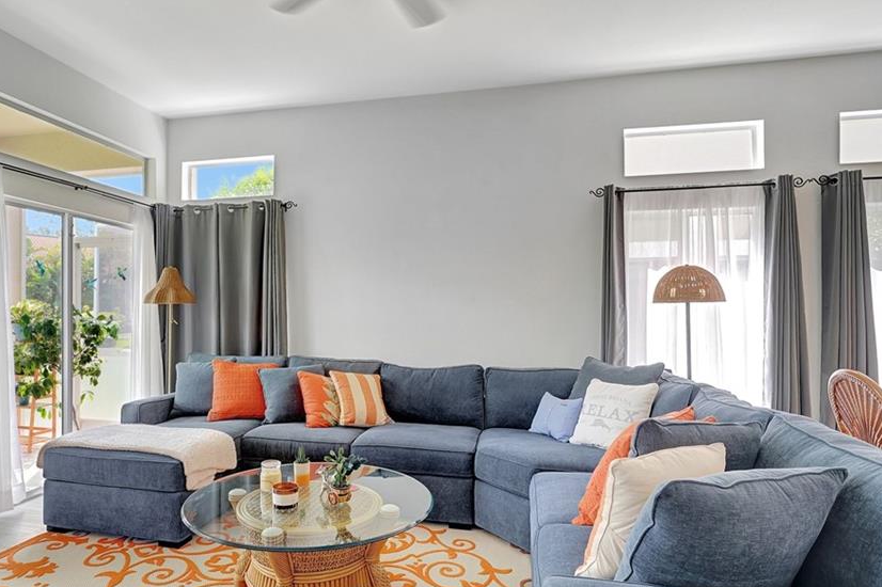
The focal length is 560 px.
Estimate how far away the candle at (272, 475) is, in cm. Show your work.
Edge pixels: (271, 459), (271, 492)
Physical size ≈ 14.0 cm
Size in pixels = 492 − 459 = 33 px
Depth = focal length × physical size ÷ size in pixels = 560 × 14.0 ÷ 33 = 237.6 cm
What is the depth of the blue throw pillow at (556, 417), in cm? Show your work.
Edge pixels: (579, 397), (565, 441)
Physical size ≈ 27.0 cm
Size in pixels = √((579 − 565)² + (441 − 397)²) = 46 px
Depth = focal length × physical size ÷ size in pixels = 560 × 27.0 ÷ 46 = 328.7 cm
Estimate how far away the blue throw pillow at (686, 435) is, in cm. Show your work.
Edge pixels: (633, 442), (760, 448)
Physical size ≈ 37.8 cm
Size in pixels = √((760 − 633)² + (448 − 442)²) = 127 px
Depth = focal length × physical size ÷ size in pixels = 560 × 37.8 ÷ 127 = 166.7 cm
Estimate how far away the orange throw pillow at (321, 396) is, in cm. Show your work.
Edge pixels: (315, 372), (325, 427)
Physical size ≈ 37.0 cm
Size in pixels = √((325 − 315)² + (427 − 372)²) = 56 px
Depth = focal length × physical size ÷ size in pixels = 560 × 37.0 ÷ 56 = 370.0 cm
